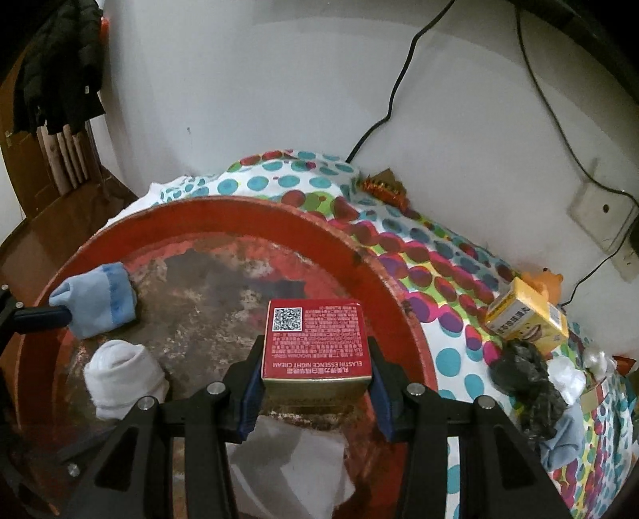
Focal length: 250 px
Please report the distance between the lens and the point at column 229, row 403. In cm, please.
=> The depth is 7cm.
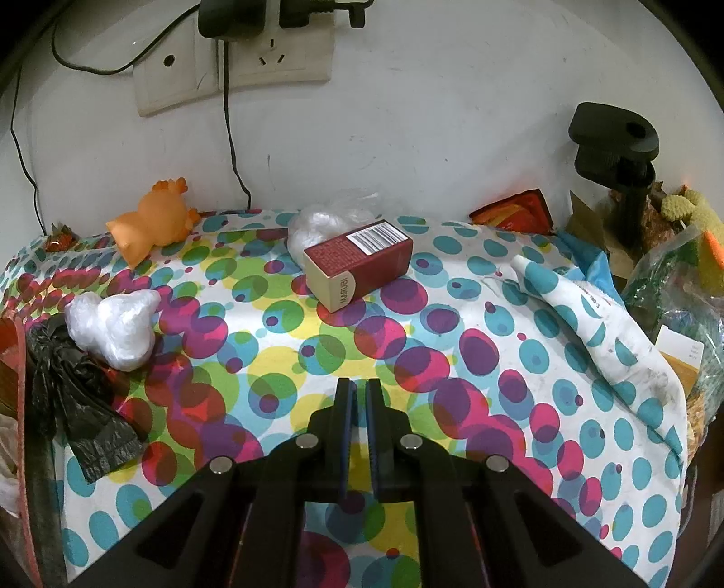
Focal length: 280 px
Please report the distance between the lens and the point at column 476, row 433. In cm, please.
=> The depth is 12cm.
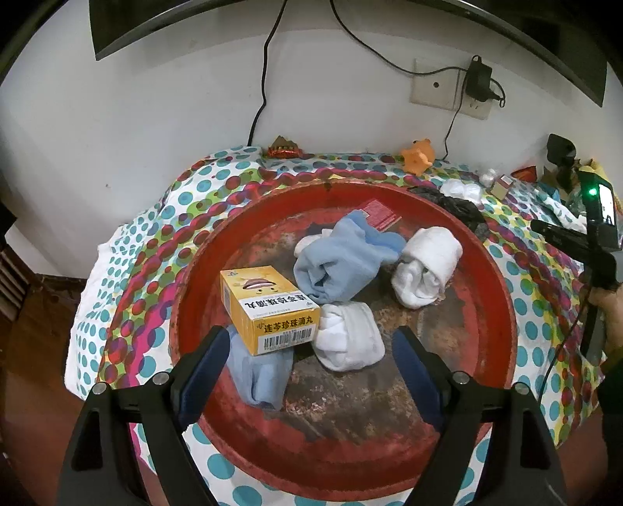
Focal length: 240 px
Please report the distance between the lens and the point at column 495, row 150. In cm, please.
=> The depth is 36cm.
